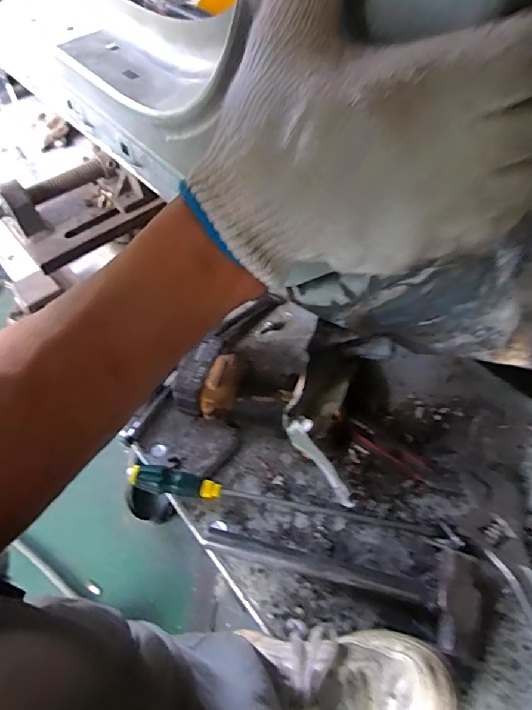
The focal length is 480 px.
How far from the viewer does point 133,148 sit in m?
0.450

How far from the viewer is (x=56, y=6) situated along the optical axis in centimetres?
56.0

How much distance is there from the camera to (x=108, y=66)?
0.436 meters

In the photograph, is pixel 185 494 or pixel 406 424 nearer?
pixel 185 494

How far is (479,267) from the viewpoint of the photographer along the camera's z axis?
31.1 centimetres

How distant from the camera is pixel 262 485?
67.8 cm

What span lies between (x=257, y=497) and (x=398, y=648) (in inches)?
9.39

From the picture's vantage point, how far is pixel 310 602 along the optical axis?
1.961 feet

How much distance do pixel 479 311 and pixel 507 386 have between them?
499 mm

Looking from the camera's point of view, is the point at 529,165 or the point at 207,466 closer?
the point at 529,165

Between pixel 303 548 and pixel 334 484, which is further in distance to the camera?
pixel 303 548

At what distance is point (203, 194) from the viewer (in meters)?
0.191

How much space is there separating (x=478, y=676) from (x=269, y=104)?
0.627 m

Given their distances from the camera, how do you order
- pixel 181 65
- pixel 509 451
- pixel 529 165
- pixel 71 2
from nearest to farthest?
1. pixel 529 165
2. pixel 181 65
3. pixel 71 2
4. pixel 509 451

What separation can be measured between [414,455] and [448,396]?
12.6 cm

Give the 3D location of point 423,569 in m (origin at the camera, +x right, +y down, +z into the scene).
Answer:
(0.190, 0.261, 0.613)

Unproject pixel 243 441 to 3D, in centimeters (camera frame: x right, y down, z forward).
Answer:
(-3.5, 12.7, 71.7)

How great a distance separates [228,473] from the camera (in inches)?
26.98

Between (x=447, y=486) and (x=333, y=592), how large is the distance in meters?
0.205

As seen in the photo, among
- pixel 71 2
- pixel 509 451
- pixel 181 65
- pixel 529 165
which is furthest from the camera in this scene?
pixel 509 451

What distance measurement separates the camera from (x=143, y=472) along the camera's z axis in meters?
0.654

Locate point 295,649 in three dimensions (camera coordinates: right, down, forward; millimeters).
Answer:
(29, 303, 516)

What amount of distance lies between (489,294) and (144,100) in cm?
31.3
